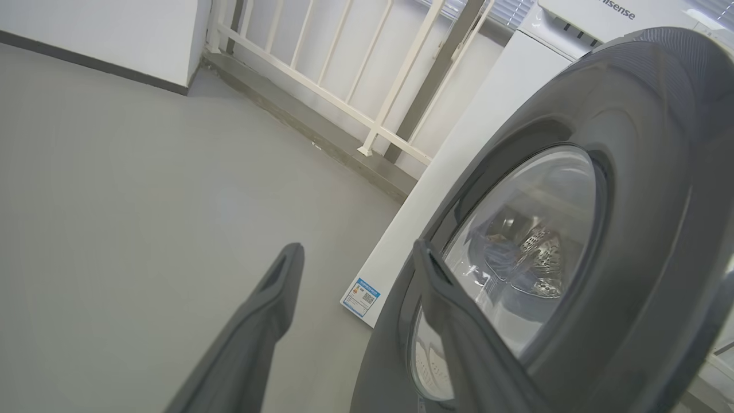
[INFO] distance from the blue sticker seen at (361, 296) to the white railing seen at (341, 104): 36.3 inches
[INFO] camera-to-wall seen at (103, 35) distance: 36.8 inches
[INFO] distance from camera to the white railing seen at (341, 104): 50.8 inches
